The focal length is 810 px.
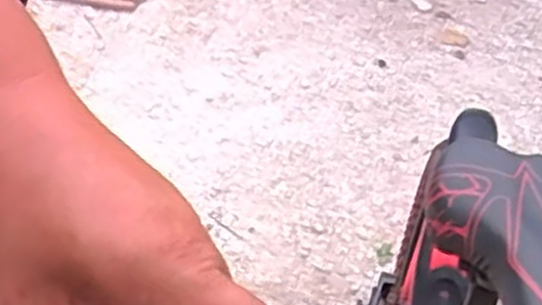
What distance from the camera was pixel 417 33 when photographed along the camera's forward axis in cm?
206.9

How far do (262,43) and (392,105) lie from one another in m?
0.406

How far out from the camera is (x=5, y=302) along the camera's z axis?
261mm

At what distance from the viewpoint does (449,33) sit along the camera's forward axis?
204.2 cm

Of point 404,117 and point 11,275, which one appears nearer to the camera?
point 11,275

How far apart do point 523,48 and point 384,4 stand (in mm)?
400

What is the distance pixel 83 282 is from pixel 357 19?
193.3cm

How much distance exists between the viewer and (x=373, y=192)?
5.501 feet

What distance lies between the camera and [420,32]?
2.074 metres

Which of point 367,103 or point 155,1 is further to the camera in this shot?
point 155,1

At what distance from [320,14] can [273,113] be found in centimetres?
38.3

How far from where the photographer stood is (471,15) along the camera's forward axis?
6.953 feet

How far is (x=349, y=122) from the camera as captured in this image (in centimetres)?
184.6

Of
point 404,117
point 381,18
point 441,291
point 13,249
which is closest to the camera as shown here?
point 13,249

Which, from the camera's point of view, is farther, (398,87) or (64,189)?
(398,87)

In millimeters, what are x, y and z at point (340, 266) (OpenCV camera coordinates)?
(134, 219, 1559)

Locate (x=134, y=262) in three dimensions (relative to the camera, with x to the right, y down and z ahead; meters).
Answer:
(-0.043, 0.035, 0.261)

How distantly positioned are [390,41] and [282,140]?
43.9 centimetres

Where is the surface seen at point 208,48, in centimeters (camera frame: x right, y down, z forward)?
(-15.9, -26.5, 209.0)

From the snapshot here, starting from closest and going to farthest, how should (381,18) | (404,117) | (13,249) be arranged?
(13,249)
(404,117)
(381,18)

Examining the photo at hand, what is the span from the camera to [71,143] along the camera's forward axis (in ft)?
0.886

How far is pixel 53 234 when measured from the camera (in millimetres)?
258

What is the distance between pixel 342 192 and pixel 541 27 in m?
0.738
